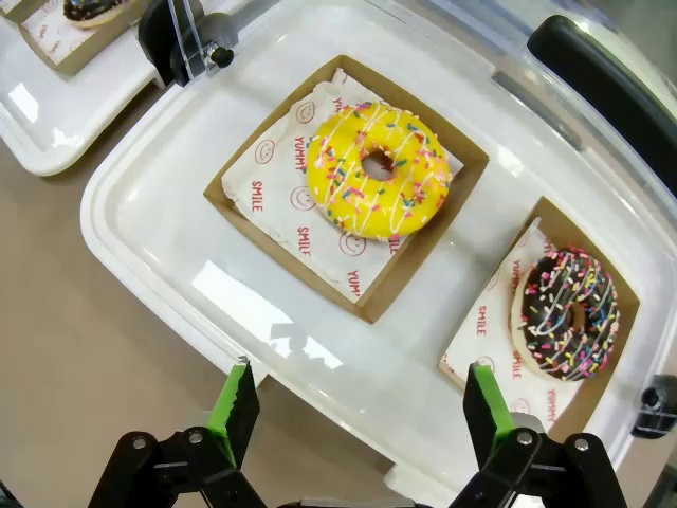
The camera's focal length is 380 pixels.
(1) Let me know the depth of the point at [384, 114]. [inches]
Solution: Approx. 9.2 inches.
(2) Of the two, the point at [412, 28] and the yellow sprinkled donut located at [378, 183], which one is farther back?
Solution: The point at [412, 28].
(3) Work out how far the yellow sprinkled donut located at [378, 183] is from the chocolate sprinkled donut located at [570, 311]. [inches]
Solution: Approx. 6.2 inches.
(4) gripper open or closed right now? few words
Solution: open, jaws apart
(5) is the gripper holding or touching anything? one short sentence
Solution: It isn't holding anything.
(6) From this vantage point, how far off is the chocolate sprinkled donut located at [570, 311] in inches?
Solution: Approx. 9.0 inches.
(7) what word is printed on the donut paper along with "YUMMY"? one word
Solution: SMILE
